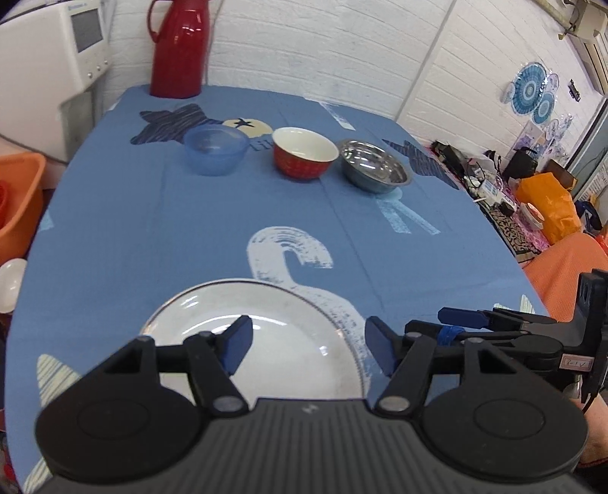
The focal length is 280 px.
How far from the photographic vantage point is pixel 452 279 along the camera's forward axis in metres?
0.406

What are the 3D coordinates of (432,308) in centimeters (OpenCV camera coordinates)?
(15.9, 7.5, 35.1)

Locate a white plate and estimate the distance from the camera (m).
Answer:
(266,342), 0.233 m

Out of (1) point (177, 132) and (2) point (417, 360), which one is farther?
(1) point (177, 132)

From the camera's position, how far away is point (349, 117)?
0.760m

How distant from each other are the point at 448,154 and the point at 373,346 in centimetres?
110.0

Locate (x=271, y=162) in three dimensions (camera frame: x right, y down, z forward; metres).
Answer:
(-0.070, -0.151, 0.455)

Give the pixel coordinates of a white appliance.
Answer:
(49, 57)

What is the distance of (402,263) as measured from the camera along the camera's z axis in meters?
0.391

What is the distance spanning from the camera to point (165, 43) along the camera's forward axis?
442mm

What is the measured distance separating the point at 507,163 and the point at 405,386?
5.721 ft

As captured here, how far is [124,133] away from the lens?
39.6 centimetres

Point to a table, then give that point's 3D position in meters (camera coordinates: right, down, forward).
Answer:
(213,213), at (-0.126, -0.049, 0.339)

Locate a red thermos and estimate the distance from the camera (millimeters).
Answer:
(179, 46), 458 millimeters

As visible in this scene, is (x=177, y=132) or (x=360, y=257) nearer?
(x=360, y=257)

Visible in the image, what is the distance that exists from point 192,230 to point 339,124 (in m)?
0.532

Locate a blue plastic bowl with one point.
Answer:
(216, 149)

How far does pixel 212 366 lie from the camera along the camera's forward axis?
7.6 centimetres

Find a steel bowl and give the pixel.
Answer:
[374, 164]

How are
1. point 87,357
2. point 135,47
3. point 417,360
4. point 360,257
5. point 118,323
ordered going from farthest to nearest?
point 135,47 > point 360,257 > point 118,323 > point 87,357 > point 417,360

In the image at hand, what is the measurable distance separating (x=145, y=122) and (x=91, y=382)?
0.543m

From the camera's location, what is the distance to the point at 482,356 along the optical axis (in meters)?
0.082

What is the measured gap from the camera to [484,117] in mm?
1009
